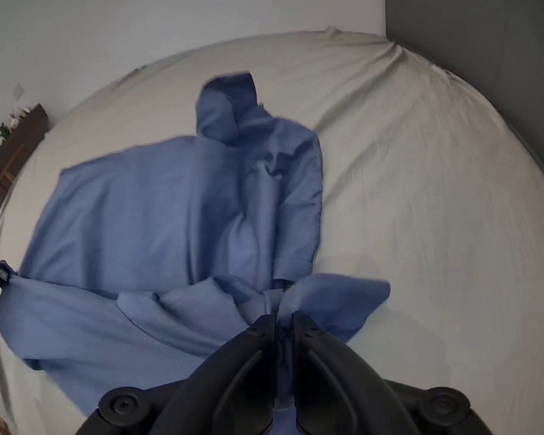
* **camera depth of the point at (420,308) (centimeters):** 12.9
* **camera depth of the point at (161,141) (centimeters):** 30.5
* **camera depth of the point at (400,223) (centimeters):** 17.2
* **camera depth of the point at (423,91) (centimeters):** 31.9
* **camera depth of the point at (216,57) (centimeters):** 61.1
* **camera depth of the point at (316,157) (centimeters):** 21.6
